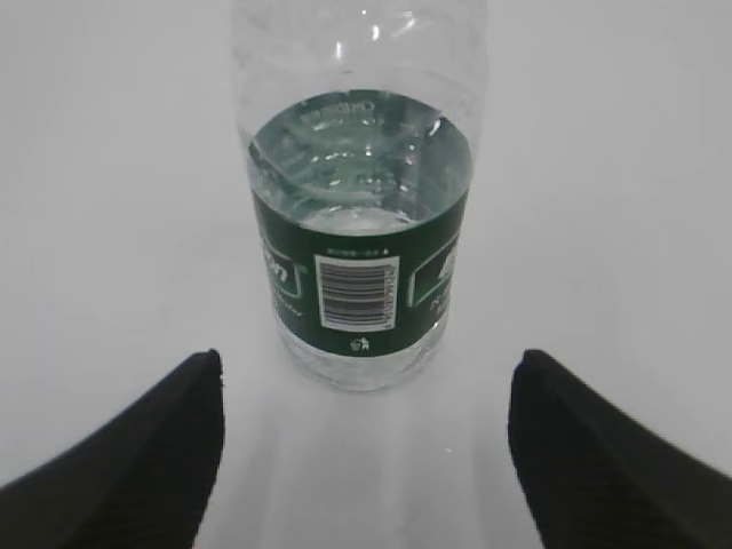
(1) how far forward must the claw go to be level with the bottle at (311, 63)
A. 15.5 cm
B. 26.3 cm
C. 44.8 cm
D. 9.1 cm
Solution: B. 26.3 cm
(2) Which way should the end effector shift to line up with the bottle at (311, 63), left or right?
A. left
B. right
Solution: A. left
